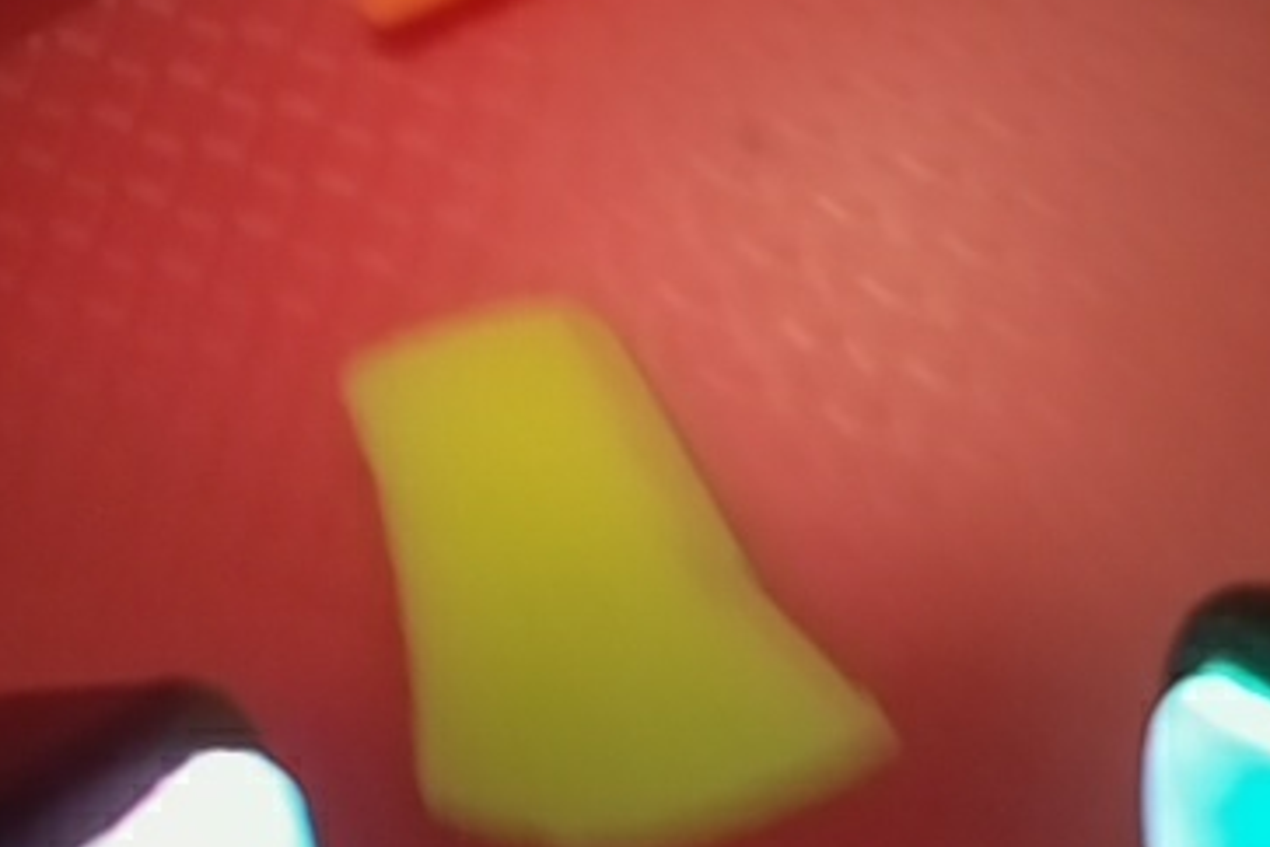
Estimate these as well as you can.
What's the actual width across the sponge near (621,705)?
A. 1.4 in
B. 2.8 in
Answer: A.
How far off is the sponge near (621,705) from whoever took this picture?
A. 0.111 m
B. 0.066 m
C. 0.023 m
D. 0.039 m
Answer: A.
